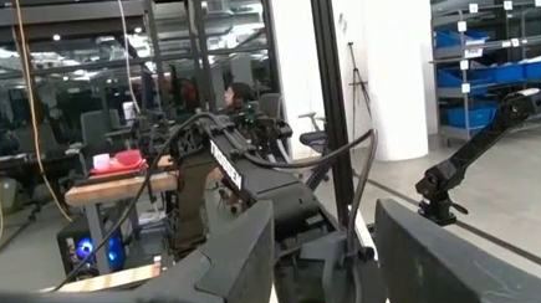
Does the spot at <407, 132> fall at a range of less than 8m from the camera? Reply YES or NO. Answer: YES
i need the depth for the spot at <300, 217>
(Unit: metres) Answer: Roughly 0.42m
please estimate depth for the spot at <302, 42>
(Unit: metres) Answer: Roughly 4.77m
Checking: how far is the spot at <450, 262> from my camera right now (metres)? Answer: Roughly 0.07m
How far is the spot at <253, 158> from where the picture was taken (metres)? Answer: Roughly 0.50m
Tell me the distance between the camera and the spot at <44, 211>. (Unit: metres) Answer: Roughly 4.83m
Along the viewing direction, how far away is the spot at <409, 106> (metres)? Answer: Roughly 4.59m
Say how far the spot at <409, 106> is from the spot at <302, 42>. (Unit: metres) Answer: Roughly 1.46m
